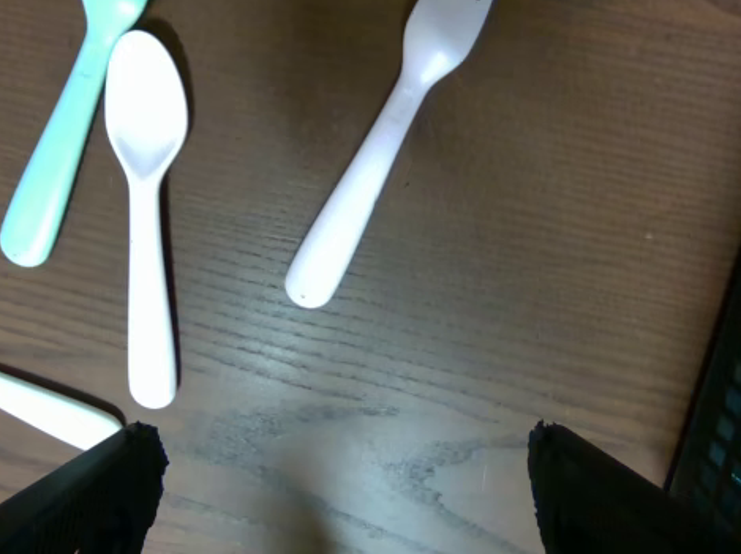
Q1. gripper pushed 10 inches where it points... still short of the white serving spoon located at 144,93?
A1. No

Q2. What left/right and up/down correction puts the white serving spoon located at 144,93 dead ahead of the jaws? Give it in inches.
A2. Left by 3.0 inches / up by 1.8 inches

Q3. fingertips to the teal spoon located at 29,245 under 16 inches?
A3. Yes

Q4. How far up or down in the gripper frame must the TCP shift to be aligned with the fork located at 425,62? Give it in inches.
A4. Up by 2.3 inches

